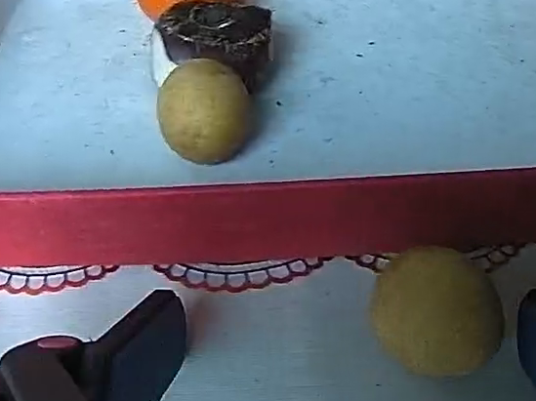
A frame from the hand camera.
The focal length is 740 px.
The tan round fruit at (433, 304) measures 0.03 m across.
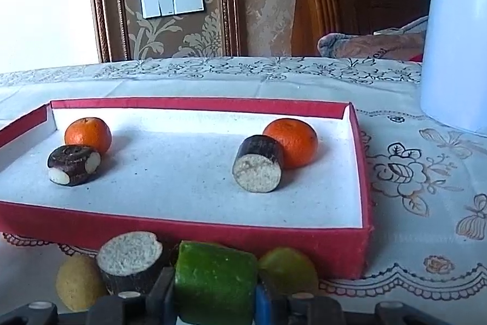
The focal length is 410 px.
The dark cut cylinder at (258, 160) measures 0.03 m across.
